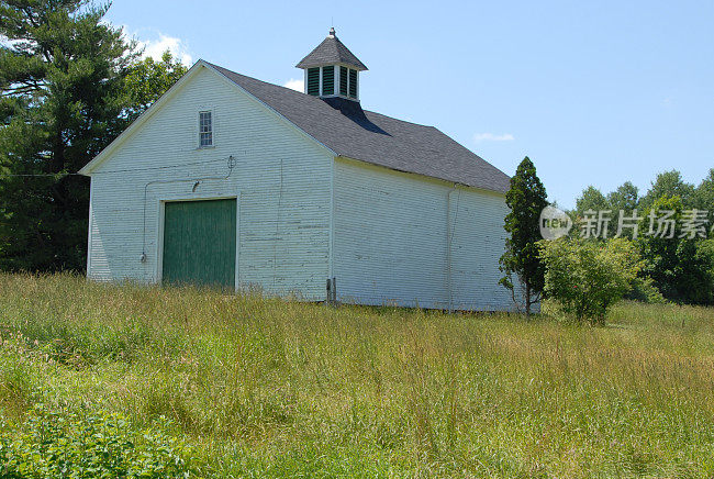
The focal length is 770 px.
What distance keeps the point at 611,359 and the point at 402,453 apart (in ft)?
12.1

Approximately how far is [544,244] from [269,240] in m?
7.04

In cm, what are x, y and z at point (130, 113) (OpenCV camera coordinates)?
(-1072, -594, 3605)

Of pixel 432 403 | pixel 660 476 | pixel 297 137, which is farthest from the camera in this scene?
pixel 297 137

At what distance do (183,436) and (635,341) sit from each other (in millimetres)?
8765

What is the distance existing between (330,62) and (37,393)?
19.6 m

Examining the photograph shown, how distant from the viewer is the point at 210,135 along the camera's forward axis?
21220 millimetres

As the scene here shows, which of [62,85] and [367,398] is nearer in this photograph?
[367,398]

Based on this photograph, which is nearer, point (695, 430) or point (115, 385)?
point (695, 430)

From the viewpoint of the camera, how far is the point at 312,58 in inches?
1026

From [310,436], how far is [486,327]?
6521 mm

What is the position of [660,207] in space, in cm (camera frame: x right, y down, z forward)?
(1887, -202, 4811)

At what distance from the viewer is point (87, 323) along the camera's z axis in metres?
10.9

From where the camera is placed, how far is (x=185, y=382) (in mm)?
7953

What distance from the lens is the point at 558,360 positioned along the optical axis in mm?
8736

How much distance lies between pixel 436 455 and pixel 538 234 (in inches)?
585

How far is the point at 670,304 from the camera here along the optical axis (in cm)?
3201

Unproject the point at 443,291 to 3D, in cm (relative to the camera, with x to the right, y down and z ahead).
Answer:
(252, 152, 2258)

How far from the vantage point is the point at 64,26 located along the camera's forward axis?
3374 cm

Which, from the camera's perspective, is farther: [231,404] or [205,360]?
[205,360]

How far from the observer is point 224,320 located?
36.8 feet

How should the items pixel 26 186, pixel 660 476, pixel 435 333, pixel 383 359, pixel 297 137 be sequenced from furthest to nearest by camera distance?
pixel 26 186 > pixel 297 137 > pixel 435 333 > pixel 383 359 > pixel 660 476

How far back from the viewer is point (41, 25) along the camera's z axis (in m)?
34.1
